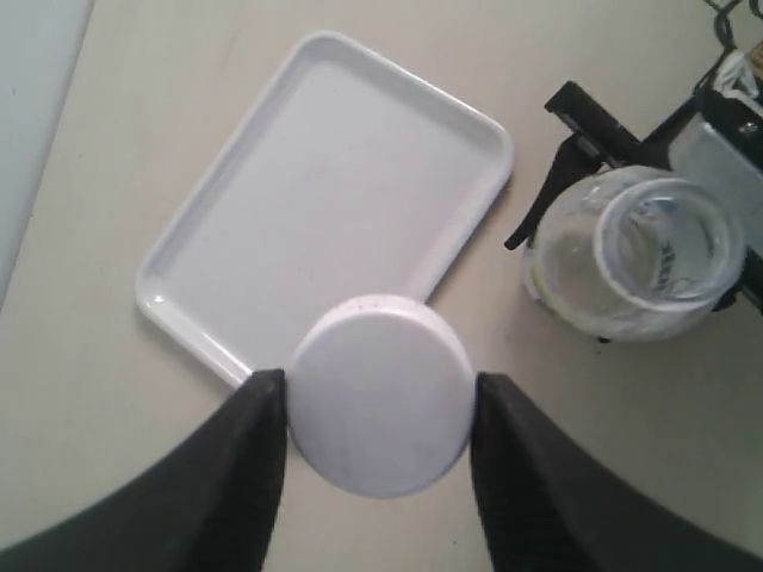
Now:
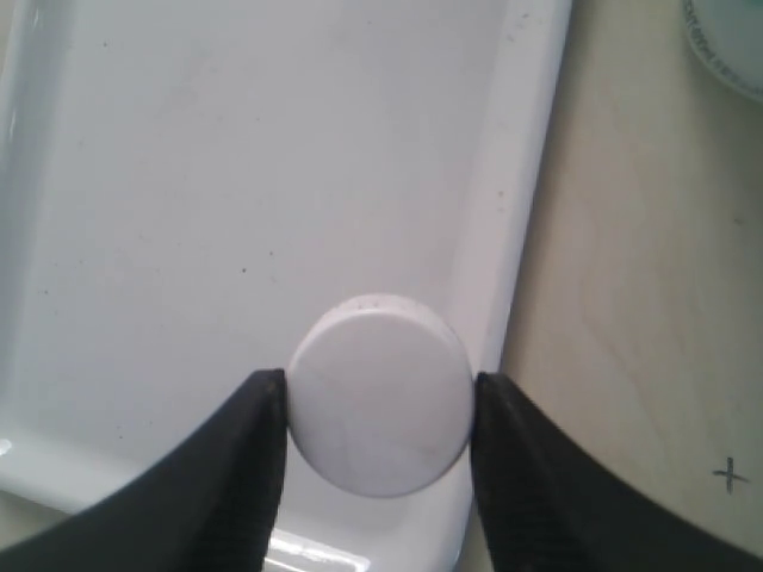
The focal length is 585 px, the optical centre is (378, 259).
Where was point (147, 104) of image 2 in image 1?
[275, 177]
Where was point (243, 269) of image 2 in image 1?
[285, 269]
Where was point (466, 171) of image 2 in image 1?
[398, 268]
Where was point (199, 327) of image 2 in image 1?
[255, 285]
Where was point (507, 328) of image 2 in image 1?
hidden
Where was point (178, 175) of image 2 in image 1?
[275, 215]
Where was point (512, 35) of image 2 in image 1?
[440, 220]
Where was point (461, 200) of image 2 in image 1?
[391, 279]
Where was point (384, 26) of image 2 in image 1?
[391, 192]
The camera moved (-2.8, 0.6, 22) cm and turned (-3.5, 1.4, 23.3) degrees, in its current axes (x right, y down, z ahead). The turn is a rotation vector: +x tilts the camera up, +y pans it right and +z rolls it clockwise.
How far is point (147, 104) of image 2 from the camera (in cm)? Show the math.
Match in image 1: (275, 177)
Lens distortion: small
Corrected for the turn = (275, 177) rotated by (3.5, -1.4, -23.3) degrees = (228, 192)
Shift in y = 192 - 104 = 88 px
Pixels from centre = 192 - 259 = -67 px
Depth = (focal length * move down - pixels from centre * move ahead) / shift = (585 * 0.6 - (-67) * 22) / 88 = (351 - (-1474)) / 88 = 1825 / 88 = 20.7 cm
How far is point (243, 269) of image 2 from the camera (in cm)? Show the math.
Match in image 1: (285, 269)
Lens distortion: small
Corrected for the turn = (285, 269) rotated by (3.5, -1.4, -23.3) degrees = (275, 273)
Shift in x = 275 - 243 = 32 px
Pixels from centre = 275 - 378 = -103 px
Depth = (focal length * move right - pixels from centre * move ahead) / shift = (585 * (-2.8) - (-103) * 22) / 32 = (-1638 - (-2266)) / 32 = 628 / 32 = 19.6 cm
